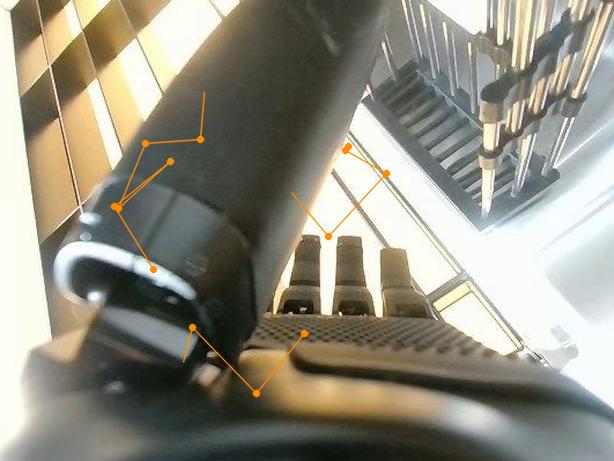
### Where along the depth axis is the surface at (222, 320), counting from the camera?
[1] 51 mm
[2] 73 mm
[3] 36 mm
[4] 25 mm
1

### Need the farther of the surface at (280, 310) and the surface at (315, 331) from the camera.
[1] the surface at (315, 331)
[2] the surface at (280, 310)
2

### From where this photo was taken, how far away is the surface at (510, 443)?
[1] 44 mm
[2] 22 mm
1

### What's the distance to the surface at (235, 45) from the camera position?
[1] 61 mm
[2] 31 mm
1

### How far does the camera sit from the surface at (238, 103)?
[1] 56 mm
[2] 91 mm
1

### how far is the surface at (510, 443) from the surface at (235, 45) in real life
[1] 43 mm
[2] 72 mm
2

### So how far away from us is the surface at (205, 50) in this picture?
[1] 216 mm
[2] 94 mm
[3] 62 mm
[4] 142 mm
3

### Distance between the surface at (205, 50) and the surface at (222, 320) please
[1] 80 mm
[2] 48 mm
2

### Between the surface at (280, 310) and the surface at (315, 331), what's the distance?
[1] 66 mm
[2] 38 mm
2

